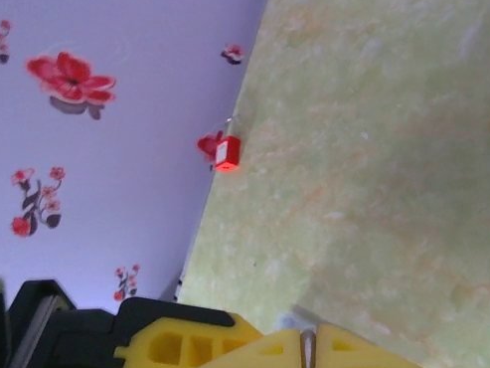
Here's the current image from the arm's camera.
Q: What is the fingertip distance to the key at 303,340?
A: 1.1 centimeters
